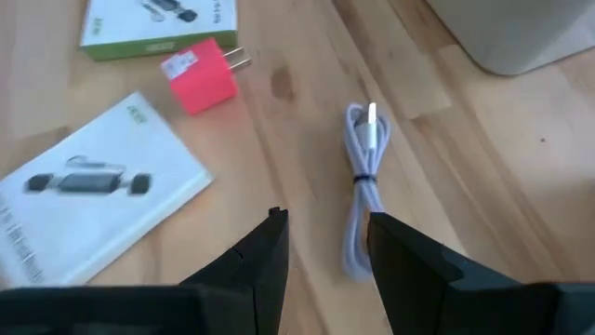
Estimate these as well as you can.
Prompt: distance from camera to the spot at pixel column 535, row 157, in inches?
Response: 7.6 inches.

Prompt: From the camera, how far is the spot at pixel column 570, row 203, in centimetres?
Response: 18.0 centimetres.

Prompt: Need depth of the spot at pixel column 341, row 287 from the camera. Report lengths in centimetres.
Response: 16.6 centimetres.

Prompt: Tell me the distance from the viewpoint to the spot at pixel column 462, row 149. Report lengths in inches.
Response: 7.7 inches.

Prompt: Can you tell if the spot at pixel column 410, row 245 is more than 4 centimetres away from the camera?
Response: Yes.

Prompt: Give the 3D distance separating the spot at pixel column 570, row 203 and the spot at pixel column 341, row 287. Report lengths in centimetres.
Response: 14.7 centimetres.

